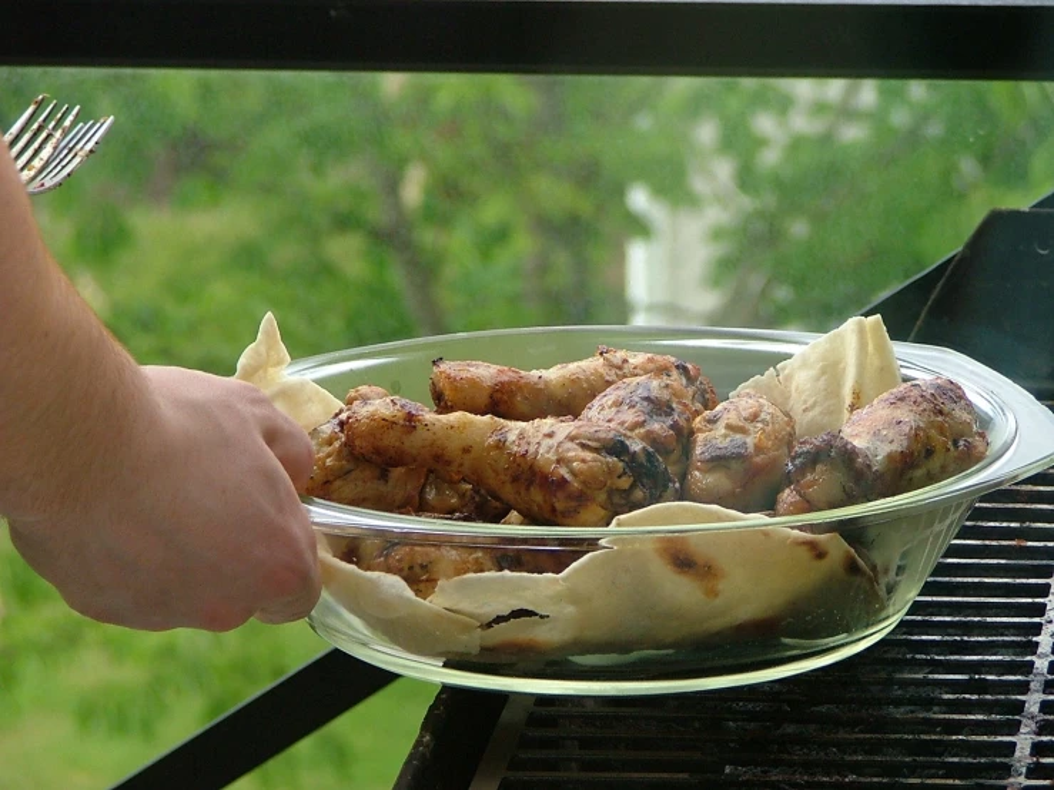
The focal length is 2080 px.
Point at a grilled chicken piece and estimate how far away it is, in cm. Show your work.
Location: (518, 459)
Endpoints: (344, 422), (678, 491)
Apparent size = √((678 - 344)² + (491 - 422)²) = 341 px
True size ≈ 12.0 cm
Distance = focal length · true size / apparent size = 2080 · 12.0 / 341 = 73.2 cm
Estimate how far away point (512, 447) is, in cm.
74.4
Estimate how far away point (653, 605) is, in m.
0.689
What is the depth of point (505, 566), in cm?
69.3
